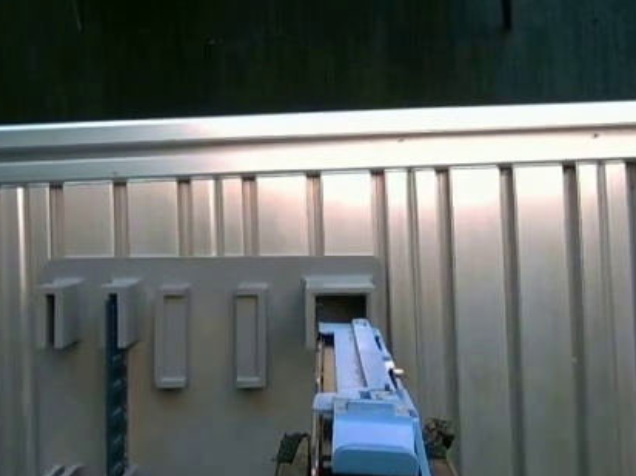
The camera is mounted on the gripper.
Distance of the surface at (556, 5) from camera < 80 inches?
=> yep
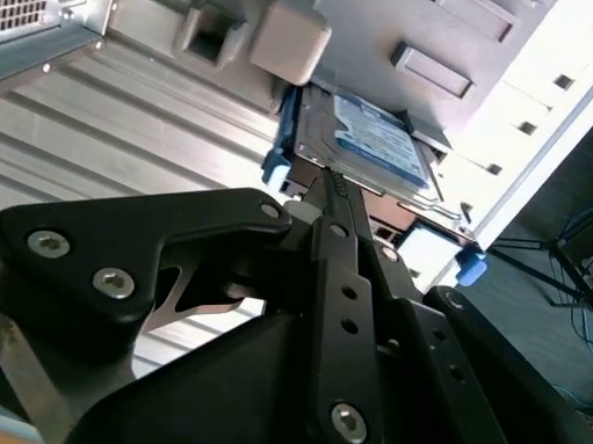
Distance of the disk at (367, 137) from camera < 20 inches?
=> yep
